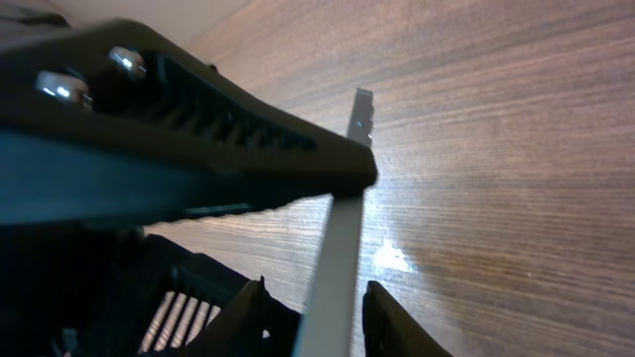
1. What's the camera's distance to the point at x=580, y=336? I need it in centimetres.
Around 14.6 centimetres
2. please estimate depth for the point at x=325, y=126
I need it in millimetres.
Around 310 millimetres
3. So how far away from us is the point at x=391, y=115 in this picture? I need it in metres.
Around 0.263 metres
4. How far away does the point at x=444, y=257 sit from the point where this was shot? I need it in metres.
Around 0.197 metres
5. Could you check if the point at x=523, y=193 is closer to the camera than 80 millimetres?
No
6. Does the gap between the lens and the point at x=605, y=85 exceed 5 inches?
Yes
